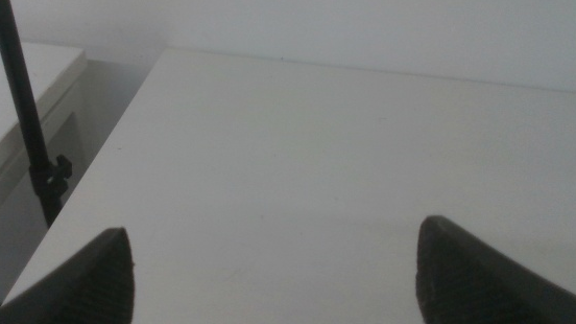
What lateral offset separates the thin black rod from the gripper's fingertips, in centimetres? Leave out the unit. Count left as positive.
+22.9
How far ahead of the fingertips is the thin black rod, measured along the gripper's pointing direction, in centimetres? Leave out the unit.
34.0
